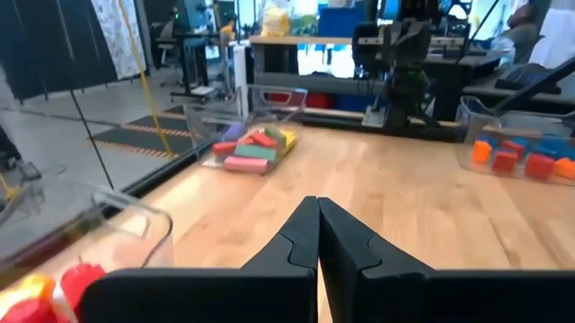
How long would a straight line from the spot at (431, 170) to the spot at (528, 108) be? Answer in m.
0.539

I'm trying to tell which is farther from the camera, the spot at (23, 109) or the spot at (431, 170).
spot at (23, 109)

4.4 metres: is the spot at (140, 152) farther than that from the camera?
No

Estimate depth: the spot at (528, 108). Answer in m.
0.822

Work out how far the spot at (80, 54) is from the camera's viewpoint. Answer in m.
4.562

